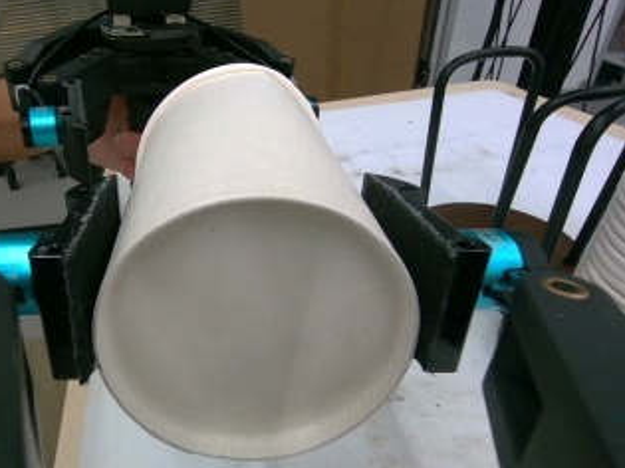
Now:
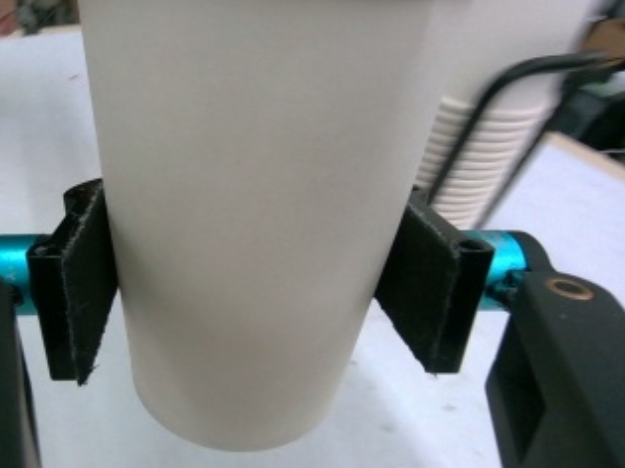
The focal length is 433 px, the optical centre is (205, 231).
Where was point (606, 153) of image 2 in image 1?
out of view
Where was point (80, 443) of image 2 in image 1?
out of view
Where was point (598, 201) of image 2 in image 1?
out of view
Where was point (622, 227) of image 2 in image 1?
out of view
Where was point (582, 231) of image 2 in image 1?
out of view
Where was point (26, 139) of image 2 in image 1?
hidden
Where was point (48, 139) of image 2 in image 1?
hidden
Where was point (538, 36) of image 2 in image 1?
out of view
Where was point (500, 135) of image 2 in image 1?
out of view
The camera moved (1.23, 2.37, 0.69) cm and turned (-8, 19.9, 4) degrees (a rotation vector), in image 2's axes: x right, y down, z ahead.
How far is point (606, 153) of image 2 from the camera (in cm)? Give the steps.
In image 1: out of view, so can't triangulate
Depth: about 131.7 cm
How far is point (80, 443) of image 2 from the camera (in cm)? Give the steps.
In image 1: out of view, so can't triangulate
Depth: about 17.3 cm
